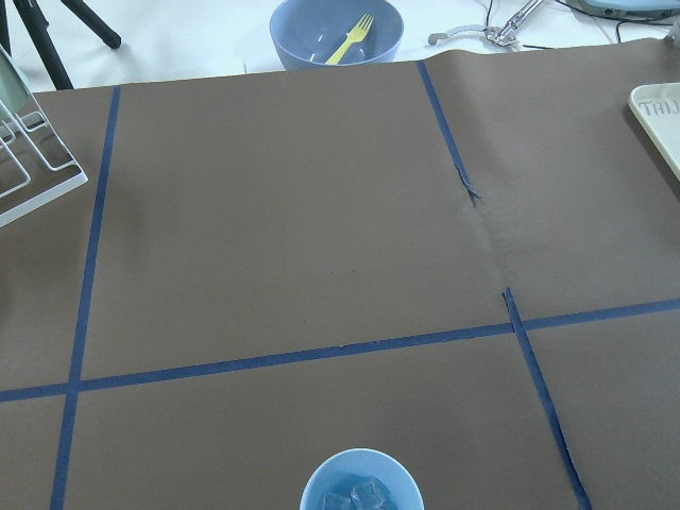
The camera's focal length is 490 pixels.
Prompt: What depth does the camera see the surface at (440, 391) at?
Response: About 0.428 m from the camera.

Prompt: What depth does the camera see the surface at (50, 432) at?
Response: About 0.405 m from the camera.

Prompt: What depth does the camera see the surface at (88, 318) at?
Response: About 0.460 m from the camera.

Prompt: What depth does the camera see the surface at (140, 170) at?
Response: About 0.558 m from the camera.

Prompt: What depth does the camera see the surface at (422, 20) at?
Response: About 0.888 m from the camera.

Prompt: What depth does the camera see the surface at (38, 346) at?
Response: About 0.444 m from the camera.

